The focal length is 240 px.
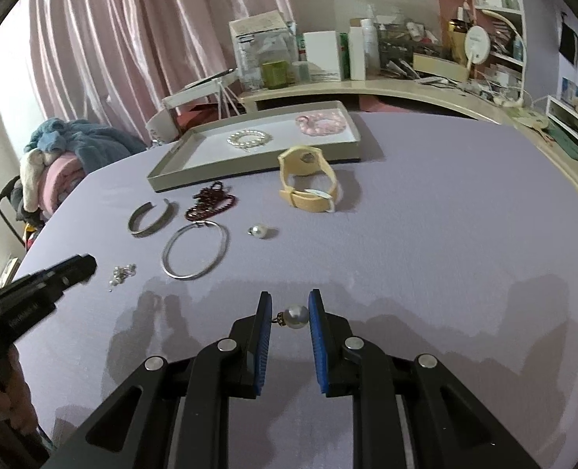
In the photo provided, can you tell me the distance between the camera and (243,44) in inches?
23.08

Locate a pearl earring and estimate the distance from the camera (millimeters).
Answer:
(295, 316), 118 millimeters

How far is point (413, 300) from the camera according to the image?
14.8cm

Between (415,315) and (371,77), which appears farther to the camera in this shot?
(371,77)

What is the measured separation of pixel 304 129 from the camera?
13.93 inches

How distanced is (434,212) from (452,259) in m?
0.056

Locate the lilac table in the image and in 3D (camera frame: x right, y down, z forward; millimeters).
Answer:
[447, 238], at (138, 3, 177)

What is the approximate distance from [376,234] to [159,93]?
118.0 cm

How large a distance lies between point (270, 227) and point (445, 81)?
2.883 ft

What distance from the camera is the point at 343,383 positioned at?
6.3cm

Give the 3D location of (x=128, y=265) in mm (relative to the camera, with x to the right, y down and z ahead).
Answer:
(-177, 34, 223)

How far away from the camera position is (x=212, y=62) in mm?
826

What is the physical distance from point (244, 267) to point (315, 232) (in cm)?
6.7

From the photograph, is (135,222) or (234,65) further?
(234,65)

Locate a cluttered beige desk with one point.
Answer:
[408, 89]

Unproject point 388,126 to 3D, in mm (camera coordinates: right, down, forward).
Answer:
(162, -178, 344)

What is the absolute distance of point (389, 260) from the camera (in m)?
0.175

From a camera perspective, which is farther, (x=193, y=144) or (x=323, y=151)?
(x=193, y=144)

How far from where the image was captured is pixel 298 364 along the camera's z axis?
5.30 inches

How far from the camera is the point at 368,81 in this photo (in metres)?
0.663
